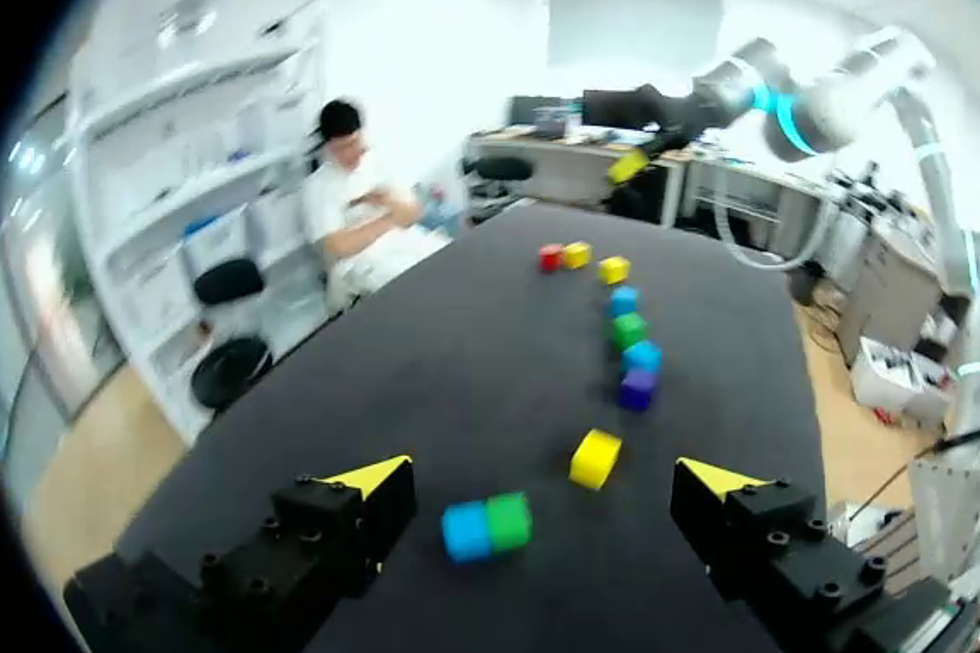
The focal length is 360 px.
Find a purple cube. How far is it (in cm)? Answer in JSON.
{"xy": [637, 388], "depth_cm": 35.5}
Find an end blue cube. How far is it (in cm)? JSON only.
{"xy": [625, 298], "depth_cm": 49.2}
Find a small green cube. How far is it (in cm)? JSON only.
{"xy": [509, 511], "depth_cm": 24.8}
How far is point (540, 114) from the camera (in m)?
2.544
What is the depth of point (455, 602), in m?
0.207
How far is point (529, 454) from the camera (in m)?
0.324
